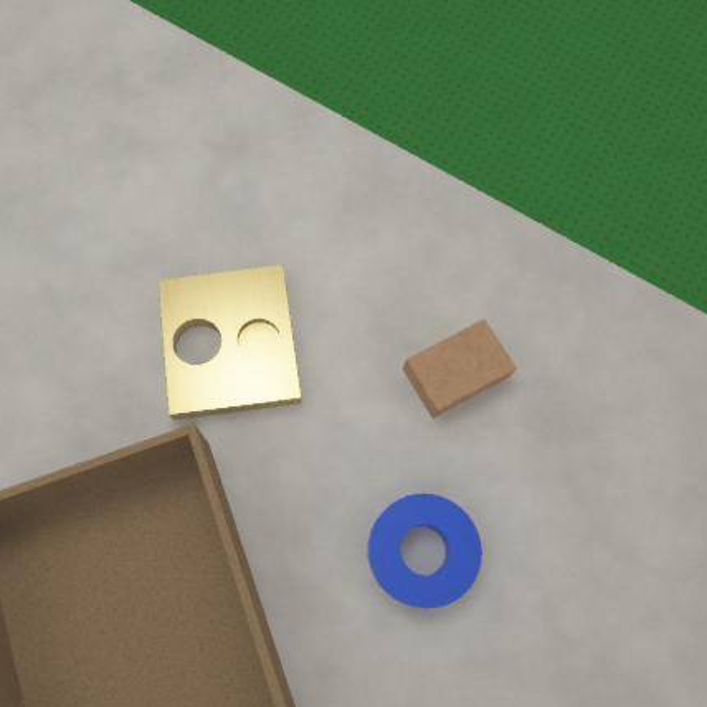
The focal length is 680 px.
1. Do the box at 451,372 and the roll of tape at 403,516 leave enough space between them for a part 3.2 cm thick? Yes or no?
Yes
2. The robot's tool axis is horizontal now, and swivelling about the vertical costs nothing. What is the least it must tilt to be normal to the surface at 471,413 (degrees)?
~90 deg
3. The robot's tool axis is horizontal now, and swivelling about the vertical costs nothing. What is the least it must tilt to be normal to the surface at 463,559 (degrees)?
~90 deg
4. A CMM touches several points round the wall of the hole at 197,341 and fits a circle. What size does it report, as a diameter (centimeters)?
~3.5 cm
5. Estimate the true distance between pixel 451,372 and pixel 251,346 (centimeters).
~14.1 cm
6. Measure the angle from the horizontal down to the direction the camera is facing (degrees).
~71 deg
